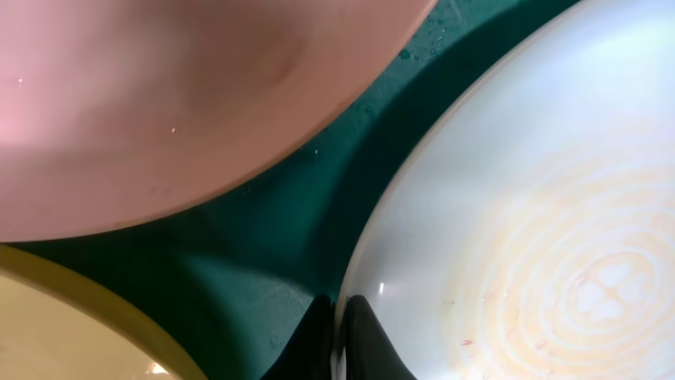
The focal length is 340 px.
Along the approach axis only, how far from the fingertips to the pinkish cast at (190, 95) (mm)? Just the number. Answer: 9
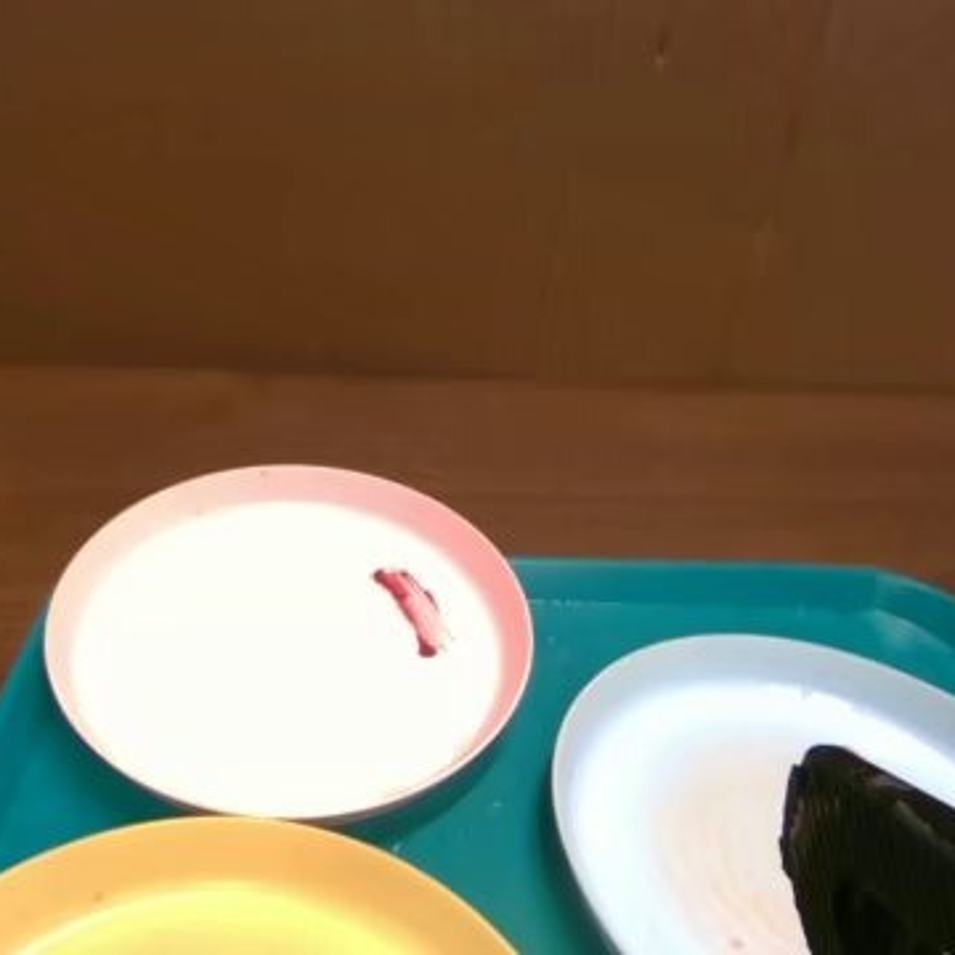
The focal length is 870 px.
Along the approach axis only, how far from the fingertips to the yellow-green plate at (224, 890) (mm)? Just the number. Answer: 104
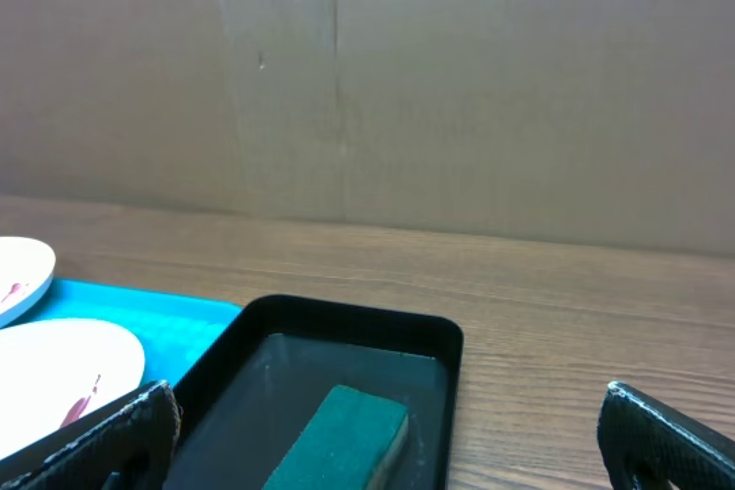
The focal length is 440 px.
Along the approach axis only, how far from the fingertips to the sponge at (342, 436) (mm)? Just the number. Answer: 126
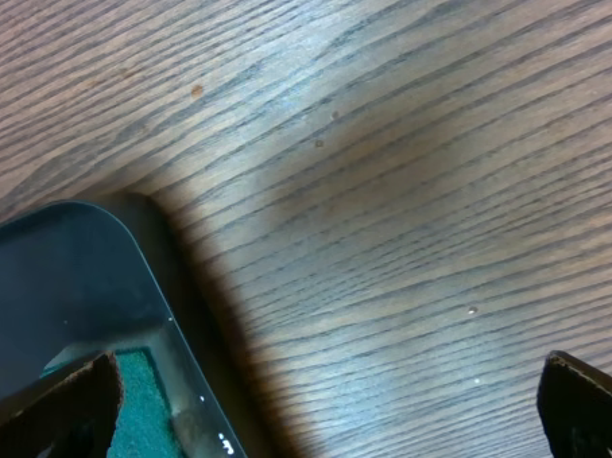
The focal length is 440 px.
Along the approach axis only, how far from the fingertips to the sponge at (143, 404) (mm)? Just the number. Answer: 73
